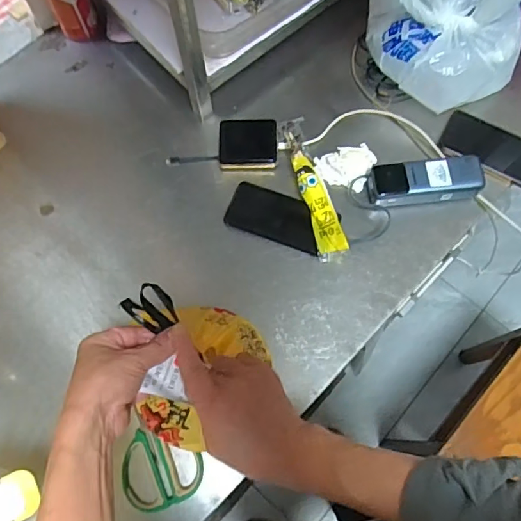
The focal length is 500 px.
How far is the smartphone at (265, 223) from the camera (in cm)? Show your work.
Edge pixels: (223, 217), (317, 251)
Actual span parallel to the image plane ≈ 14.6 cm
Span in the image = √((317 - 223)² + (251 - 217)²) = 100 px
Depth = focal length × actual span / span in the image = 500 × 14.6 / 100 = 73.0 cm
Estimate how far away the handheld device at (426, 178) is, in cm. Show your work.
Edge pixels: (367, 188), (484, 175)
Actual span parallel to the image plane ≈ 17.3 cm
Span in the image = √((484 - 367)² + (188 - 175)²) = 118 px
Depth = focal length × actual span / span in the image = 500 × 17.3 / 118 = 73.3 cm
